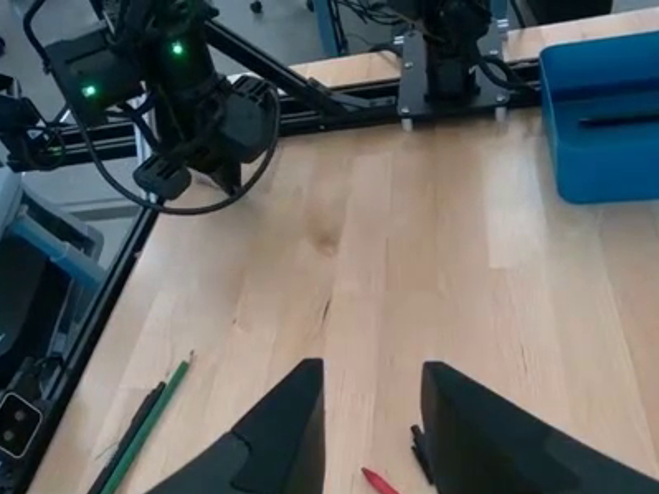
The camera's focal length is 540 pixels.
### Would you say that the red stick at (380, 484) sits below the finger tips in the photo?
Yes.

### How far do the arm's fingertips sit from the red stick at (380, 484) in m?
0.285 metres.

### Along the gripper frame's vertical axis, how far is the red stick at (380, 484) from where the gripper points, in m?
Down 0.198 metres.

